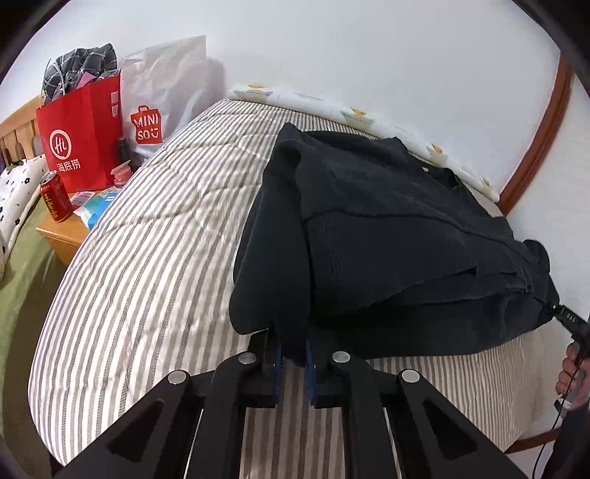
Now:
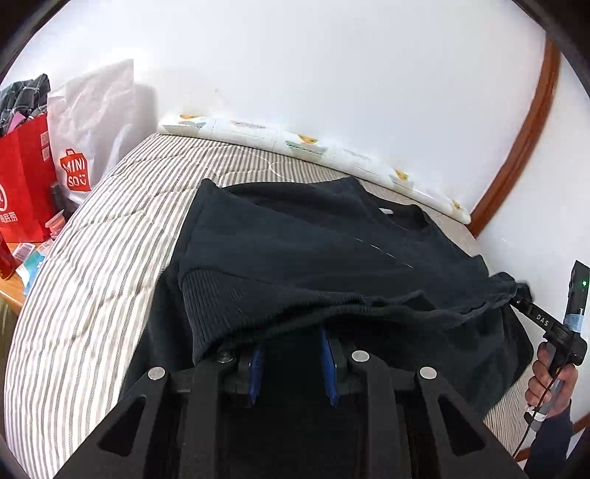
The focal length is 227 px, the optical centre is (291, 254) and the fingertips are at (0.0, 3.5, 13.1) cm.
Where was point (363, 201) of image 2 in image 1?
[406, 157]
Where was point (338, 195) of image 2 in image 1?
[386, 147]
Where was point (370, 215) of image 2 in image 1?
[412, 168]
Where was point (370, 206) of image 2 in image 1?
[412, 162]
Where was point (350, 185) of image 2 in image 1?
[395, 143]
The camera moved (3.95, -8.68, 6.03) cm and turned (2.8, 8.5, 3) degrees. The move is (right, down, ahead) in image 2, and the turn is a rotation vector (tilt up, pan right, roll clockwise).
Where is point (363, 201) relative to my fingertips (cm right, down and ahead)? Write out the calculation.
In image 1: (406, 157)
Lens distortion: too large to triangulate
Depth by eye ≈ 31.5 cm
Right of the camera ≈ 10.6 cm
Down from the camera ≈ -7.7 cm
Offset = (right, down, depth) - fingertips = (10.6, -7.7, 31.5) - (0.0, 3.5, 13.1) = (10.6, -11.2, 18.4) cm
Between the fingers? no
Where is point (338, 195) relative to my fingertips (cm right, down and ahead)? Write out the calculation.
In image 1: (386, 147)
Lens distortion: too large to triangulate
Depth by eye ≈ 29.7 cm
Right of the camera ≈ 6.4 cm
Down from the camera ≈ -8.0 cm
Offset = (right, down, depth) - fingertips = (6.4, -8.0, 29.7) - (0.0, 3.5, 13.1) = (6.4, -11.5, 16.6) cm
Between the fingers? no
